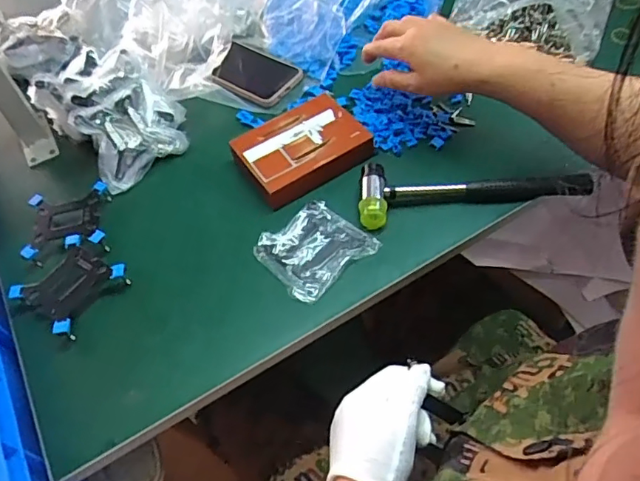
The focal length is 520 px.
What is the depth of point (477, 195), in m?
0.546
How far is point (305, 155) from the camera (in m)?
0.594
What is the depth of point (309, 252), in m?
0.540
